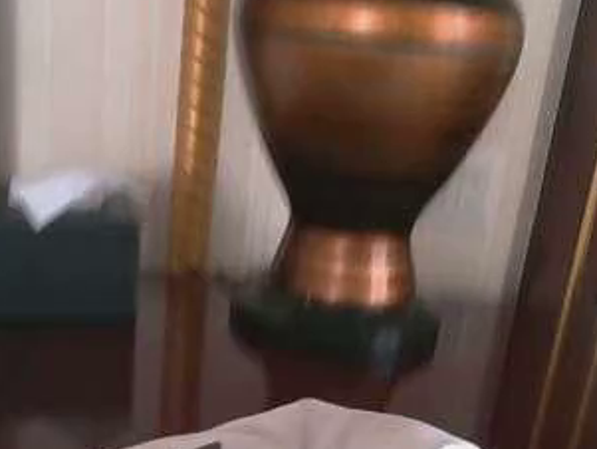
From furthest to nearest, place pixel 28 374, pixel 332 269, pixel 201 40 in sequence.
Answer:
pixel 201 40 > pixel 332 269 > pixel 28 374

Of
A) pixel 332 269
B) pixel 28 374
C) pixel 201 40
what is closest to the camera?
pixel 28 374

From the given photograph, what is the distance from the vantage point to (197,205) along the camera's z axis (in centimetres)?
82.3

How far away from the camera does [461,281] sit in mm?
869

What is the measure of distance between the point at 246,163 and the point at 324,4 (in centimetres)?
35.5

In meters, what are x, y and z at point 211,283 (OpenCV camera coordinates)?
(-0.079, 0.053, 0.698)

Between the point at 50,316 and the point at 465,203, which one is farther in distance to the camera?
the point at 465,203

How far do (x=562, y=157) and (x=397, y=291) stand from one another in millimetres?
332

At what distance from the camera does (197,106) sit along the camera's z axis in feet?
2.637

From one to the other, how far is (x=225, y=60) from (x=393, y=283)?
336 mm

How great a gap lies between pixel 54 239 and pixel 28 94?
32.0 cm

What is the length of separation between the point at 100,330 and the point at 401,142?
0.261 meters

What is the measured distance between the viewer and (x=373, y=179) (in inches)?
21.40

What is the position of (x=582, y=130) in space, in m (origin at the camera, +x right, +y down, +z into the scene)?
(0.294, -0.097, 0.832)

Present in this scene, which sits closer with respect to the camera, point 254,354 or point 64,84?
point 254,354

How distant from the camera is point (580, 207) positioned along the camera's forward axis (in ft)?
2.788

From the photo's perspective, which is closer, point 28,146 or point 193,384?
point 193,384

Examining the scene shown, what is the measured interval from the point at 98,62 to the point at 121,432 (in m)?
0.477

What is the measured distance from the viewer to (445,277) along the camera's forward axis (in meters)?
0.866

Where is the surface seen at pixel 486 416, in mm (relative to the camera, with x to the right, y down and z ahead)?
(128, 130, 524)

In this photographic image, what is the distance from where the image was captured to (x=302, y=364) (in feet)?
1.854

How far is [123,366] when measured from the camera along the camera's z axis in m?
0.530

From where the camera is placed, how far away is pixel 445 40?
496 mm
